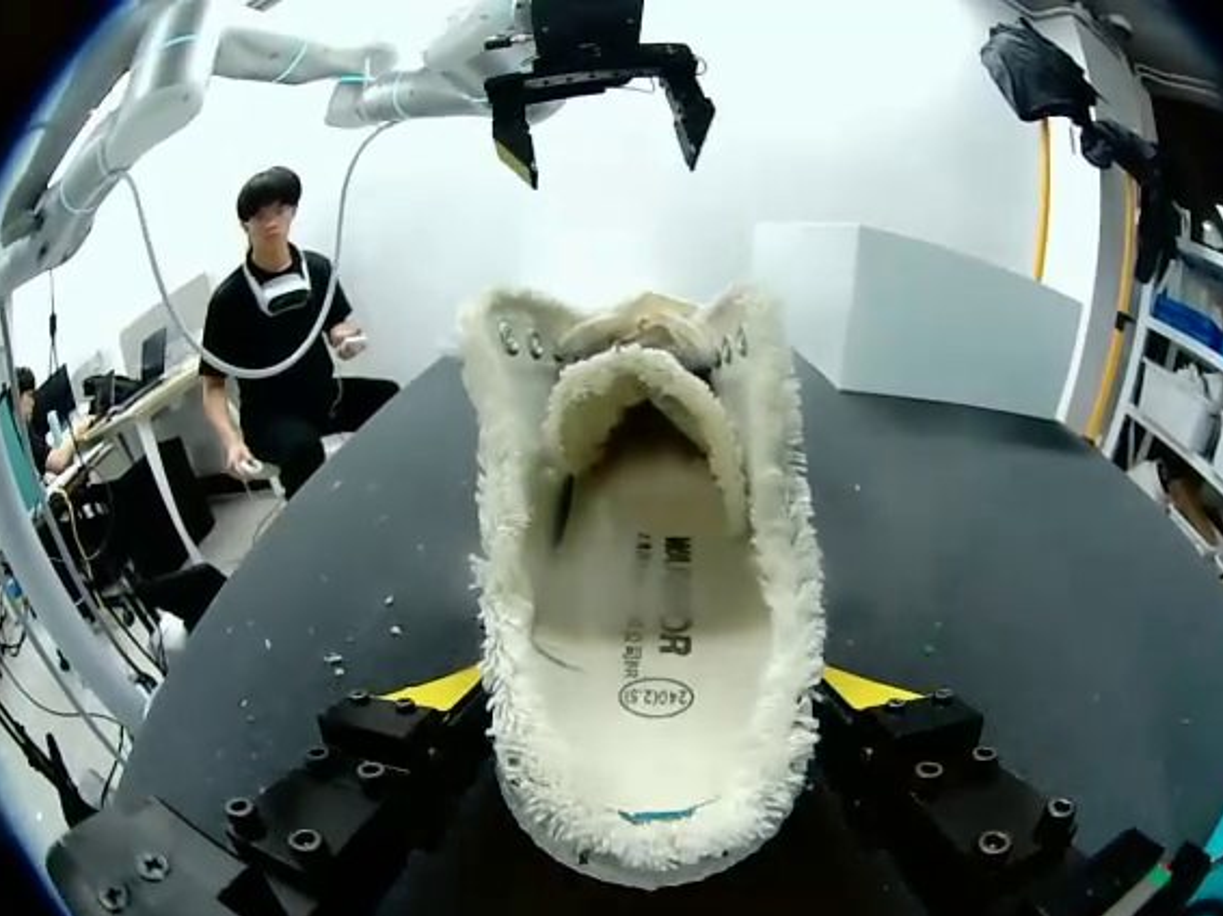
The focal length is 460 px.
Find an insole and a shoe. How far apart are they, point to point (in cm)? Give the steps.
Insole: at (649, 631), depth ≈ 11.8 cm
Shoe: at (649, 567), depth ≈ 13.6 cm
Offset across the image ≈ 1.5 cm
Depth offset = 13.6 - 11.8 = 1.8 cm
Total distance = √(offset across the image² + depth offset²) = √(1.5² + 1.8²) = 2.3 cm
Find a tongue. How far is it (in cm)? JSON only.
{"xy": [601, 389], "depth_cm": 11.8}
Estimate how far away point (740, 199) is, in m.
1.216
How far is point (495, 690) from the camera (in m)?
0.079
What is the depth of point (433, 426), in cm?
28.3
